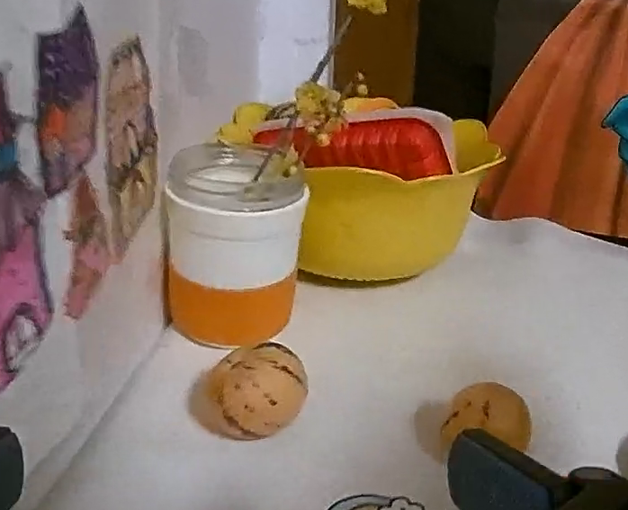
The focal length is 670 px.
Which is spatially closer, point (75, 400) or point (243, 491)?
point (75, 400)

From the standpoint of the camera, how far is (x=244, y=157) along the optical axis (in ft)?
1.31

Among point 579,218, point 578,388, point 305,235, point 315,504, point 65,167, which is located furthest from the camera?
point 579,218

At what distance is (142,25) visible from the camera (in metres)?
0.32

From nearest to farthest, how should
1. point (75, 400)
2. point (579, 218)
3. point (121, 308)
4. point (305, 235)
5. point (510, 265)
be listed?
point (75, 400), point (121, 308), point (305, 235), point (510, 265), point (579, 218)

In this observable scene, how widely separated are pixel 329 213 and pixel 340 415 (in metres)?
0.14

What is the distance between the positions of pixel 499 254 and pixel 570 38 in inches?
14.93

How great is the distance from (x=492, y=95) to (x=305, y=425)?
1.967 feet

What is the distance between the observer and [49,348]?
24.3 cm

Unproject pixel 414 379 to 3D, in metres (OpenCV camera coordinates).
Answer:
(0.060, 0.072, 0.386)

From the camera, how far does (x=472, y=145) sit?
51.8 centimetres

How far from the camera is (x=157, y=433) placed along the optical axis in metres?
0.32

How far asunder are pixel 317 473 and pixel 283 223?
14.0 centimetres

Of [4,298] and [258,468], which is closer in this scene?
[4,298]

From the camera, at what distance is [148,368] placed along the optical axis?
37.0cm

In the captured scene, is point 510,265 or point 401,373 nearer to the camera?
point 401,373

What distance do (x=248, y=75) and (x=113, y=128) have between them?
0.990ft

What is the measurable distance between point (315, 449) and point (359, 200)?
0.17 m

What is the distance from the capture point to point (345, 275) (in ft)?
1.55

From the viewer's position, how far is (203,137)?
45.8 centimetres

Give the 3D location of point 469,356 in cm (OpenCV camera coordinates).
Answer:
(9.9, 6.4, 41.3)

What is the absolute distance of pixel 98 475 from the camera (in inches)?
11.22

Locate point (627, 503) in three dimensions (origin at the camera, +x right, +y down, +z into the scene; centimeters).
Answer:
(4.9, 3.7, 8.9)
